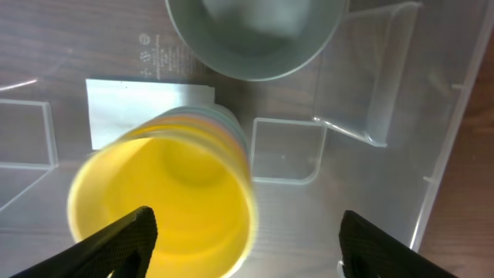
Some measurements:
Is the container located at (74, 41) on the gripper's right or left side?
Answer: left
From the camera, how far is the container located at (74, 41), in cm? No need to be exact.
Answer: 23 centimeters
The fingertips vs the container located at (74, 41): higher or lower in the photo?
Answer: lower
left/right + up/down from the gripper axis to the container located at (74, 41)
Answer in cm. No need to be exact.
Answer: left: 16 centimeters and up: 6 centimeters
